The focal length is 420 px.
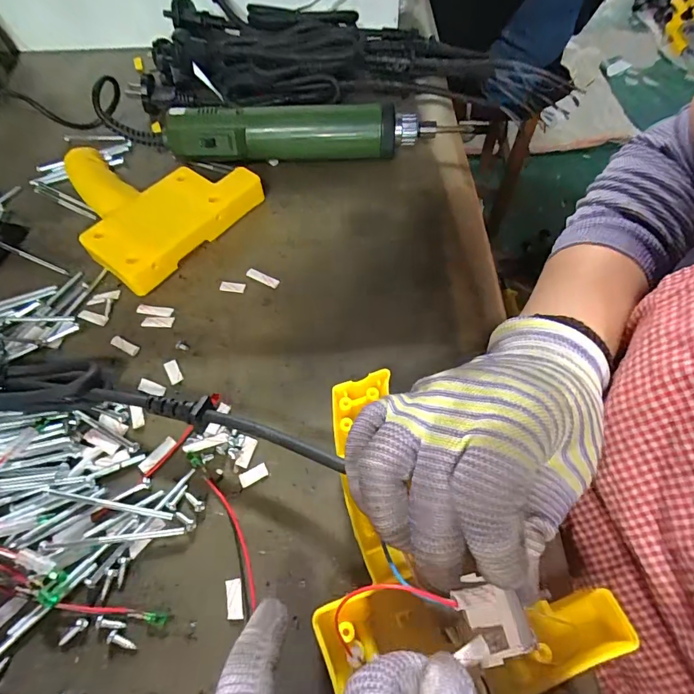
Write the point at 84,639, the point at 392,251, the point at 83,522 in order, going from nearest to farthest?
the point at 84,639 < the point at 83,522 < the point at 392,251

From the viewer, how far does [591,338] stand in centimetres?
22.2

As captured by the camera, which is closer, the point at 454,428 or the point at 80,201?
the point at 454,428

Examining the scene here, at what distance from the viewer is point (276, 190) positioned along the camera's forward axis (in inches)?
13.83

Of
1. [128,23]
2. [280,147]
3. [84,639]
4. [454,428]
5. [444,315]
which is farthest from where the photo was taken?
[128,23]

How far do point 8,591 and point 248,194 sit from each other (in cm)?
28.0

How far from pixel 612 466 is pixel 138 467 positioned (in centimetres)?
25.1

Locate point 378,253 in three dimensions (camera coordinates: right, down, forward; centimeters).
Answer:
(2.3, -7.0, 31.5)

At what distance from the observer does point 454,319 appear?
0.930ft

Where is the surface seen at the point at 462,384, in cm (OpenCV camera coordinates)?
(4.9, 1.6, 18.0)

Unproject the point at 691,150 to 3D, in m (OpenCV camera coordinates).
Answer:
(0.220, -0.126, 0.270)

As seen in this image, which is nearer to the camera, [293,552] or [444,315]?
[293,552]

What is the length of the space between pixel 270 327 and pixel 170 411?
8.8 centimetres

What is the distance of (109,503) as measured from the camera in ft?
0.74

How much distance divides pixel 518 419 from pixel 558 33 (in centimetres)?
104.6

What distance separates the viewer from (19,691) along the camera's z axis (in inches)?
7.58

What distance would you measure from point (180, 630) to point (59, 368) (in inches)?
6.60

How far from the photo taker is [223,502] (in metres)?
0.23

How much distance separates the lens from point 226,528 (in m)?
0.23

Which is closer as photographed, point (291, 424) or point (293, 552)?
point (293, 552)

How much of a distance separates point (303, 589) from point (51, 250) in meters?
0.30

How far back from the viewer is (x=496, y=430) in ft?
0.51

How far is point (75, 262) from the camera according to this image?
12.41 inches
